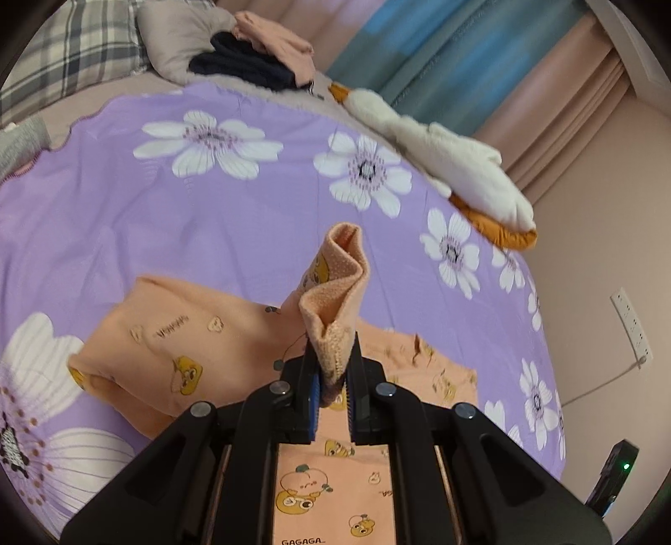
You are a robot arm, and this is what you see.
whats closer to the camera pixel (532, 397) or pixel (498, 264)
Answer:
pixel (532, 397)
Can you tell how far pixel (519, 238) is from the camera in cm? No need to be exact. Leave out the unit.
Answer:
65
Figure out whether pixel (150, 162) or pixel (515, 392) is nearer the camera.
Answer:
pixel (150, 162)
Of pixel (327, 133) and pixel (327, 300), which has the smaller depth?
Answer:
pixel (327, 300)
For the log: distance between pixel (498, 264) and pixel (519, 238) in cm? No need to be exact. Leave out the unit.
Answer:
11
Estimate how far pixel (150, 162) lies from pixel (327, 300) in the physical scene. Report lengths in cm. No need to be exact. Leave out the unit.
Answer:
32
